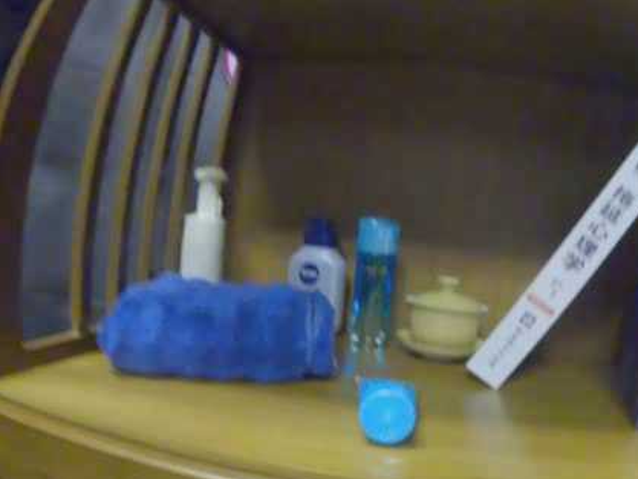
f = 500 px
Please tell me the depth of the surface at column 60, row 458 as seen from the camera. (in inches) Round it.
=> 9 inches
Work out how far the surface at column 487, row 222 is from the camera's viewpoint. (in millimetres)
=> 542 millimetres
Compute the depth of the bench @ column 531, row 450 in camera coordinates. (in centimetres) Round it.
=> 24 centimetres
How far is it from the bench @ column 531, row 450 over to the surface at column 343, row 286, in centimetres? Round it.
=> 32 centimetres
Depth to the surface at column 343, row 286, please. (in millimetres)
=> 536 millimetres
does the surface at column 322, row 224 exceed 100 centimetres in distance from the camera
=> nope
